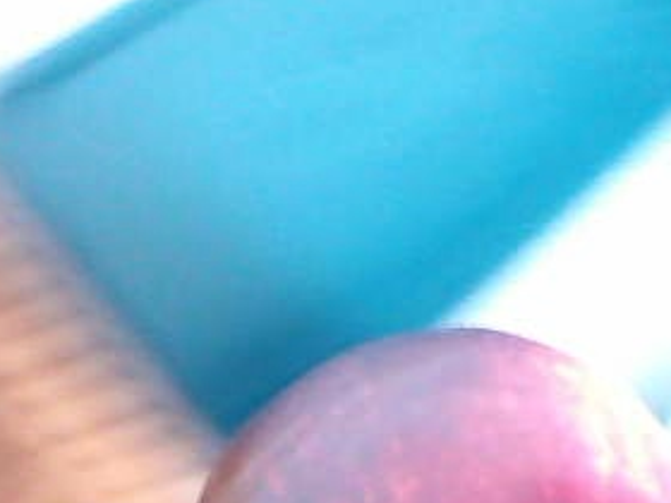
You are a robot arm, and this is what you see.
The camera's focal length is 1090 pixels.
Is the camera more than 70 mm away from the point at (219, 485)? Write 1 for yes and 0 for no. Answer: 1
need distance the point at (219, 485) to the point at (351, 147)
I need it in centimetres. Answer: Roughly 27.0 cm in a straight line.
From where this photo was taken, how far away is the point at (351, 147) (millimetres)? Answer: Its depth is about 377 mm.
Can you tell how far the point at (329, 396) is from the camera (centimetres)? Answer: 11.3 cm or so.
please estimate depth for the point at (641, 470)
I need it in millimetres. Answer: Somewhere near 102 mm.
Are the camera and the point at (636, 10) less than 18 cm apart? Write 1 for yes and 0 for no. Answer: 0
